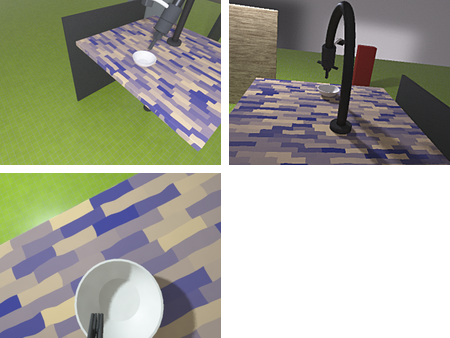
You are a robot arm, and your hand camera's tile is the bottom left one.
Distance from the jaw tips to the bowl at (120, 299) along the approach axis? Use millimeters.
Approximately 86 mm.
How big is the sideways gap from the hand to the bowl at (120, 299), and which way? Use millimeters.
Probably 30 mm right.
